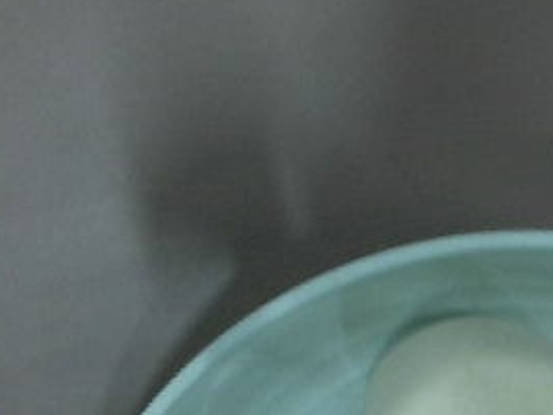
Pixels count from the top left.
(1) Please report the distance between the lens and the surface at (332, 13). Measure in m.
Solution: The depth is 0.209 meters.
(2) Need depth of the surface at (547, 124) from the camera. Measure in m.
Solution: 0.211 meters or so.
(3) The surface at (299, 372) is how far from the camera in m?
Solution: Somewhere near 0.213 meters.
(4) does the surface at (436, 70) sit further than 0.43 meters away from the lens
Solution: No
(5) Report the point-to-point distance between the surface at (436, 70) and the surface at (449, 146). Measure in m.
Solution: It comes to 0.017 meters.
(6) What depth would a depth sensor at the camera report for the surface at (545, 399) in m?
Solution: About 0.187 meters.
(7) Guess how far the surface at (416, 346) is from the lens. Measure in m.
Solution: Looks like 0.199 meters.
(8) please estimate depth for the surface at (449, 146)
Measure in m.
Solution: 0.213 meters from the camera.
